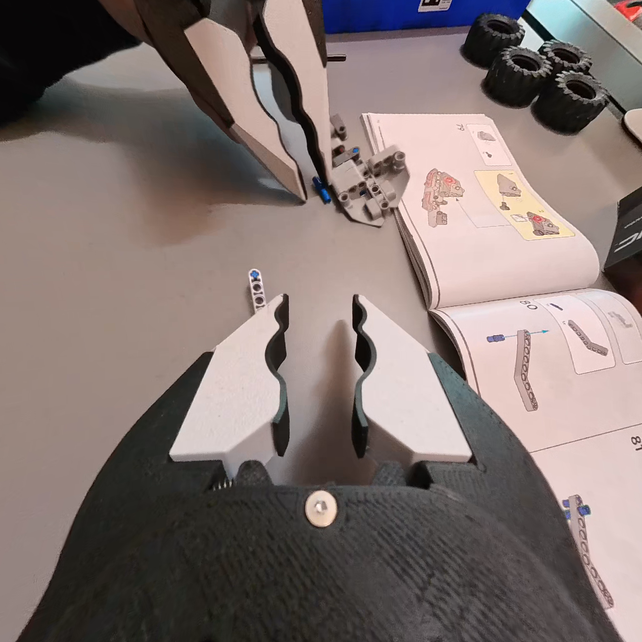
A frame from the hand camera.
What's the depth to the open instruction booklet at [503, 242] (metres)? 0.19 m.
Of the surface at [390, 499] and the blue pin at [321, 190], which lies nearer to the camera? The surface at [390, 499].
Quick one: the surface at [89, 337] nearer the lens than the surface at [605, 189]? Yes.
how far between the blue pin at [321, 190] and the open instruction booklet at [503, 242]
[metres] 0.14 m.
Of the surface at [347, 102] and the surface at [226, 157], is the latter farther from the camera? No.
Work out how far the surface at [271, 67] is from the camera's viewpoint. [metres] 0.18 m.
